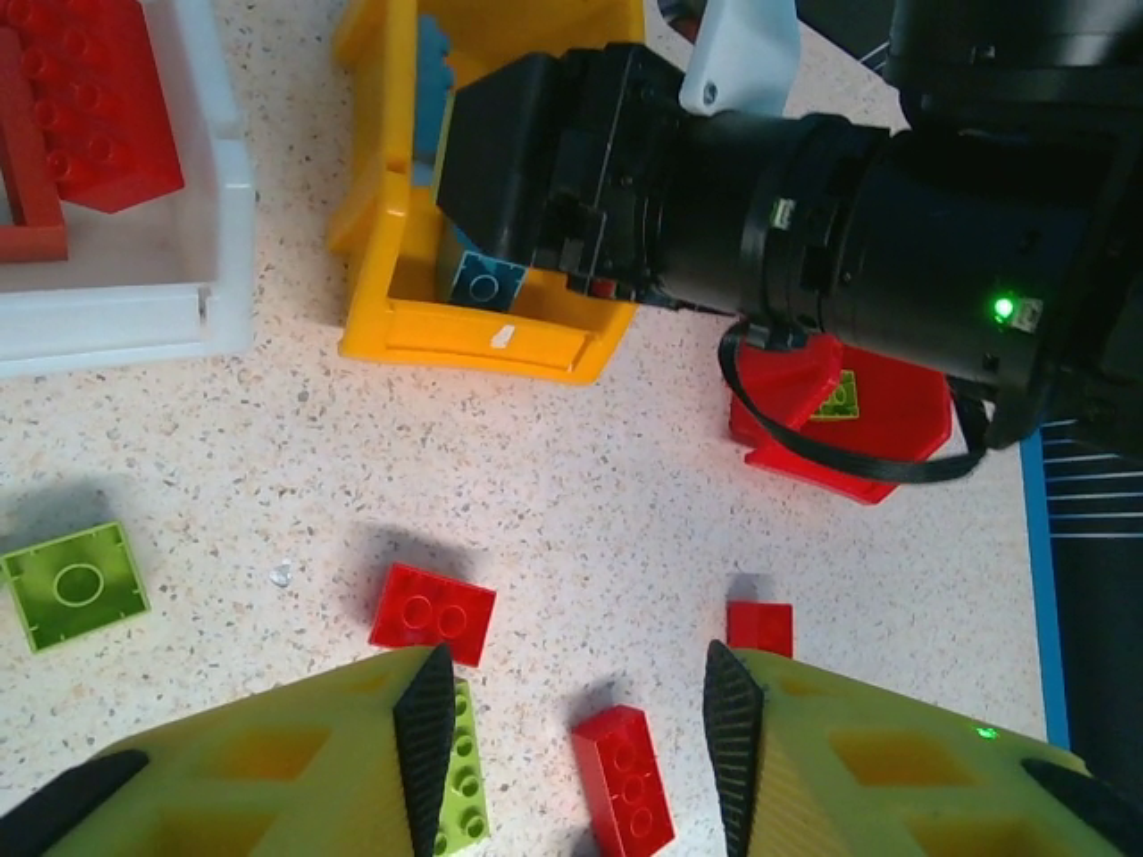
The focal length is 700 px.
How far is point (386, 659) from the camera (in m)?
0.08
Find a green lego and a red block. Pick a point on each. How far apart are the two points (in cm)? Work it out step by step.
Green lego: pixel (77, 584), depth: about 21.5 cm
Red block: pixel (613, 748), depth: about 32.0 cm
Offset in the image plane: about 20.0 cm
Depth offset = 32.0 - 21.5 = 10.5 cm
Total distance = sqrt(offset in the image plane^2 + depth offset^2) = sqrt(20.0^2 + 10.5^2) = 22.6 cm
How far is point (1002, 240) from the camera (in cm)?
14.4
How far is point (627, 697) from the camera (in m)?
0.35
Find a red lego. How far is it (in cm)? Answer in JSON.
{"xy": [90, 61], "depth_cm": 21.2}
